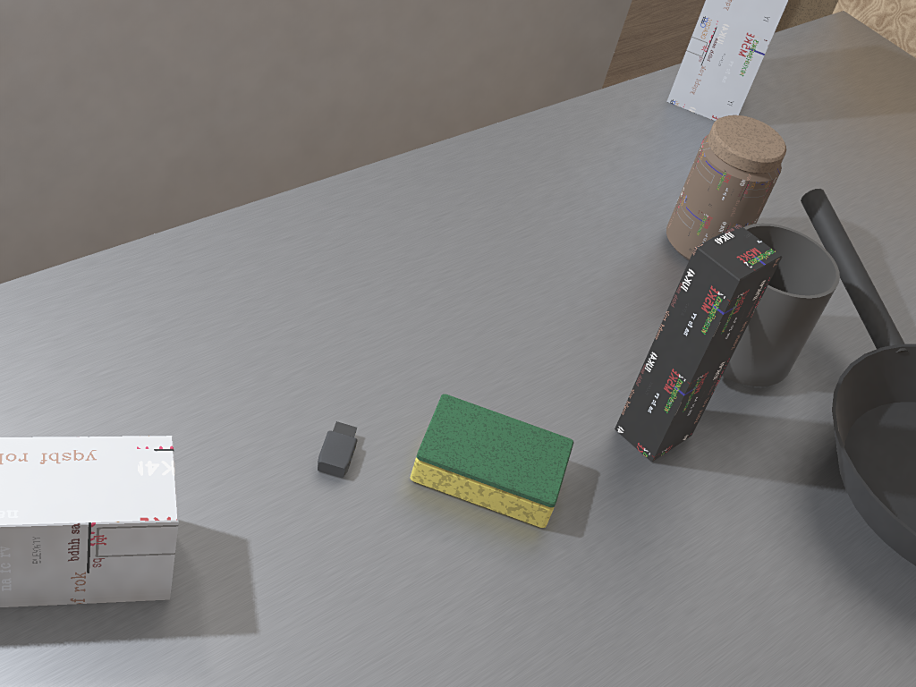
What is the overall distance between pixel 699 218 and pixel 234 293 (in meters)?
0.403

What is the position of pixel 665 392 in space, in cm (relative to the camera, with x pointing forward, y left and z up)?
(93.4, -14.8, -3.5)

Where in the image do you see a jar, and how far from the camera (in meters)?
[726, 182], 1.093 meters

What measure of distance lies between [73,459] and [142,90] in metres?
0.692

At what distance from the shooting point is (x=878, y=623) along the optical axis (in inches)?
35.74

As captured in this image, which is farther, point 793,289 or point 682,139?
point 682,139

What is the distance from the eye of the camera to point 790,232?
1054 mm

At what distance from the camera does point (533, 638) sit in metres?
0.837

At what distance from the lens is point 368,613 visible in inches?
32.43

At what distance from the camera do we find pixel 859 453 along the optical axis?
1.022m

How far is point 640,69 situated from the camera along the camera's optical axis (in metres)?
3.099

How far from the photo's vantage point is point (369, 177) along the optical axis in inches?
45.16

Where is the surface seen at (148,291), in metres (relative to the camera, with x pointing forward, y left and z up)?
(0.987, 0.233, 0.039)

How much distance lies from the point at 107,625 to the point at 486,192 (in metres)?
0.545

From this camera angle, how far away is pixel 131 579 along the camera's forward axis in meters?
0.776

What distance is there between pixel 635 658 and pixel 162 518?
31.6 centimetres

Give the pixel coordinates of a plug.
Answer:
(337, 450)

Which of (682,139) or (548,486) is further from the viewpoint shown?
(682,139)

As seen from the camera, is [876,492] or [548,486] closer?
[548,486]
